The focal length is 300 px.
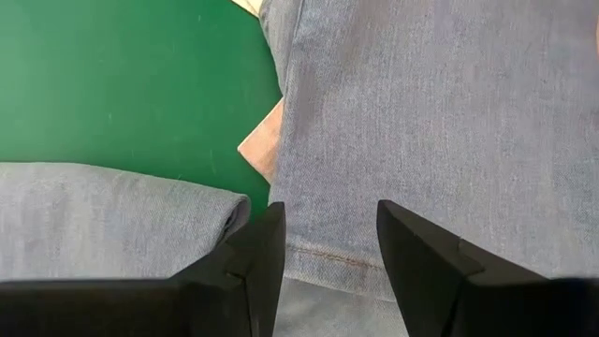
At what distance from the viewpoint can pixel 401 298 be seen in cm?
8.5

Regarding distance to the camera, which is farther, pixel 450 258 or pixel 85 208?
pixel 85 208

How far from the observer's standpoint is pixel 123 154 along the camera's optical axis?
196 mm

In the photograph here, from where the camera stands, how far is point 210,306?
0.140 ft

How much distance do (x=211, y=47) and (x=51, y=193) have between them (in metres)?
0.128

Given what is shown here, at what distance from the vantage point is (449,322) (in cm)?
6.2

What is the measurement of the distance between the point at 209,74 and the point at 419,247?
177mm

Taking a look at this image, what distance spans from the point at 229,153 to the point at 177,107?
0.046 m

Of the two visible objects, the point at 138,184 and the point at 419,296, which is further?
the point at 138,184

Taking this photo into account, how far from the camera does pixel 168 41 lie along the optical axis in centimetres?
20.2

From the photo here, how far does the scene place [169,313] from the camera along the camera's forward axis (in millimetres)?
35

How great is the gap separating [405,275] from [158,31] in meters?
0.211

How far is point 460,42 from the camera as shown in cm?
19.3

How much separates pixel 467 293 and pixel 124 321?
57 millimetres

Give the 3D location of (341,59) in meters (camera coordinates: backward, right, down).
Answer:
(-0.182, 0.025, -0.066)

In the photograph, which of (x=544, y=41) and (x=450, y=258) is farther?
(x=544, y=41)

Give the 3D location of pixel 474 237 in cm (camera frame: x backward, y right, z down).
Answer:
(-17.9, 10.4, 4.0)

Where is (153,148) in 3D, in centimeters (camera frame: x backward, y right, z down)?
(-19.7, -9.5, -1.4)

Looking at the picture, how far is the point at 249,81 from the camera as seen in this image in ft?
0.665

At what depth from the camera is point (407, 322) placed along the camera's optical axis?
0.271ft

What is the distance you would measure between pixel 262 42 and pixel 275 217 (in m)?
0.155
